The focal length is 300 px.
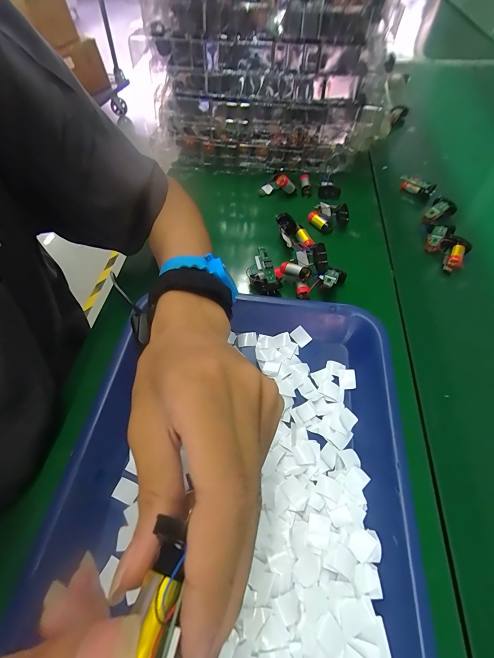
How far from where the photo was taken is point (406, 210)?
19.54 inches

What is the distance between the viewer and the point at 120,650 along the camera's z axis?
0.081 m

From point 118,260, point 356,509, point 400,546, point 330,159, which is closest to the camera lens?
point 400,546

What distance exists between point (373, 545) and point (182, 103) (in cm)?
56.1

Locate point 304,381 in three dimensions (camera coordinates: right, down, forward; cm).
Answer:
(5.6, 5.1, 29.2)

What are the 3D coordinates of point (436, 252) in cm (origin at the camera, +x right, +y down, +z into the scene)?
(25.1, -10.1, 39.7)

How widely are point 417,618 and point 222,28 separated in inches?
24.13

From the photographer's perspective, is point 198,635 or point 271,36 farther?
point 271,36

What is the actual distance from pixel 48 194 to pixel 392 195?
1.646 feet

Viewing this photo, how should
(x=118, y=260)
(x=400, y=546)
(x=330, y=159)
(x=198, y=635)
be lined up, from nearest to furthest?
(x=198, y=635) < (x=400, y=546) < (x=330, y=159) < (x=118, y=260)

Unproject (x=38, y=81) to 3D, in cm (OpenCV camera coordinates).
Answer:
(-13.6, -16.2, 19.5)

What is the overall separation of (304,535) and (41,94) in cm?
35.2

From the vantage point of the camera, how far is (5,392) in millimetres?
218

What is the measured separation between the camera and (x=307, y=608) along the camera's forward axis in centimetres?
19.7

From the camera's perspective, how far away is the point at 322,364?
307mm

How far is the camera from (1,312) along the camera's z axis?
0.201 m

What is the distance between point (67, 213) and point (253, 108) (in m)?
0.307

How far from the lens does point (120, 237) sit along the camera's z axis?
0.957 ft

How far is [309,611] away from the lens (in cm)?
19.6

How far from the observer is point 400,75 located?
2.236ft

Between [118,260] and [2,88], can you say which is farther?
[118,260]

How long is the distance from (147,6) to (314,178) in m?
0.296

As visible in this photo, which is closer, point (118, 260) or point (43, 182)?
point (43, 182)
